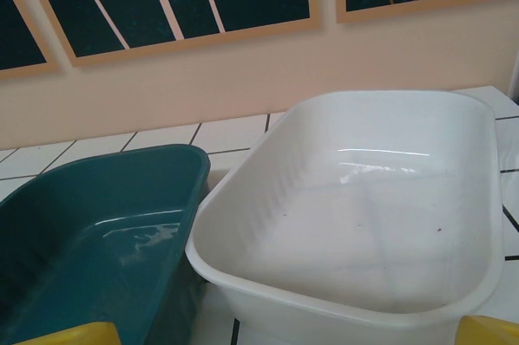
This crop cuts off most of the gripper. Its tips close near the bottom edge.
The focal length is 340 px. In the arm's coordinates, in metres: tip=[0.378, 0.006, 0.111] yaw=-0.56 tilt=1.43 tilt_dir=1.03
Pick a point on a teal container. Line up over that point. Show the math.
Teal container: at (88, 251)
Spot straight below the gripper: below the picture
Gap right in the picture ≈ -0.180 m
Gap up in the picture ≈ 0.165 m
Picture right, in the arm's axes = (cos(yaw), sin(yaw)) = (cos(-0.56), sin(-0.56)) = (0.847, -0.531)
Picture up, in the arm's axes = (-sin(yaw), cos(yaw)) = (0.531, 0.847)
Move = gap right · picture right + gap up · picture up = -0.180 · (0.847, -0.531) + 0.165 · (0.531, 0.847) = (-0.065, 0.235) m
New position = tip + move = (0.378, 0.006) + (-0.065, 0.235) = (0.313, 0.241) m
Length of the move = √((-0.065)² + 0.235²) = 0.244 m
Lined up before moving (within 0.02 m)? 0.244 ≥ 0.02, so no
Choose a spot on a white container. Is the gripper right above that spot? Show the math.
White container: at (364, 235)
Spot straight below the gripper: below the picture
Gap right in the picture ≈ 0.052 m
Gap up in the picture ≈ 0.150 m
Picture right, in the arm's axes = (cos(yaw), sin(yaw)) = (cos(-0.56), sin(-0.56)) = (0.847, -0.531)
Picture up, in the arm's axes = (-sin(yaw), cos(yaw)) = (0.531, 0.847)
Move = gap right · picture right + gap up · picture up = 0.052 · (0.847, -0.531) + 0.150 · (0.531, 0.847) = (0.124, 0.099) m
New position = tip + move = (0.378, 0.006) + (0.124, 0.099) = (0.502, 0.105) m
Length of the move = √(0.124² + 0.099²) = 0.159 m
Lined up (within 0.02 m)? 0.159 ≥ 0.02, so no
